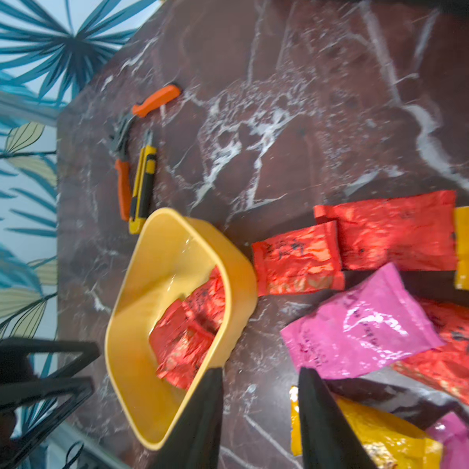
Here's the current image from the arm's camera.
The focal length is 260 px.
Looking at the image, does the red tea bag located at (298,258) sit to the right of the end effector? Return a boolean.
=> true
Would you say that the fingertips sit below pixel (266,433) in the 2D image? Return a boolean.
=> False.
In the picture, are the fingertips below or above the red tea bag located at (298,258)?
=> In the picture, the fingertips are below the red tea bag located at (298,258).
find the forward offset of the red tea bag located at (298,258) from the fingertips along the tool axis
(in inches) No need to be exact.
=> The red tea bag located at (298,258) is 6 inches ahead.
